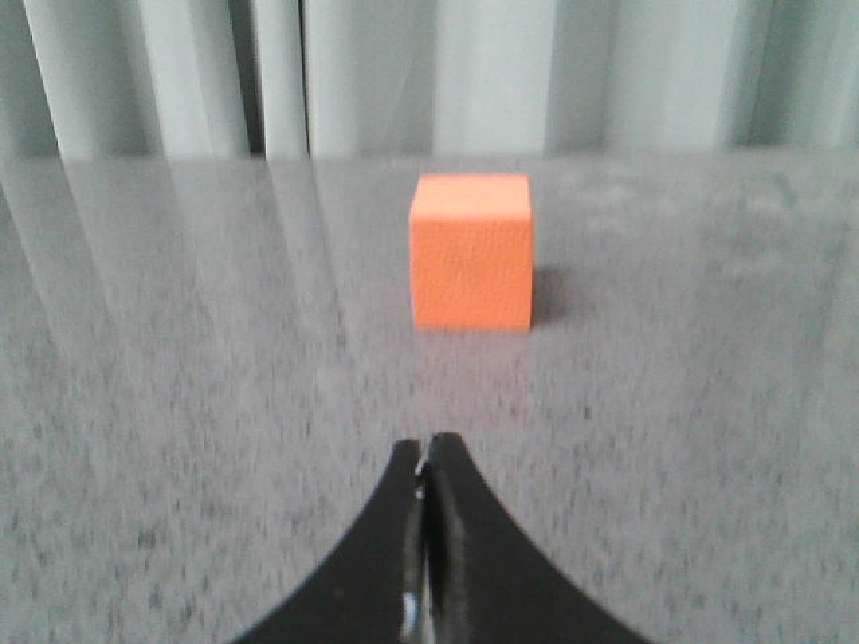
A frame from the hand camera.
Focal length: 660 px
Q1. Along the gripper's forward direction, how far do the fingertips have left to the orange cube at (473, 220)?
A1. 0.204 m

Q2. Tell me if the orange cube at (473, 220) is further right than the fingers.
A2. yes

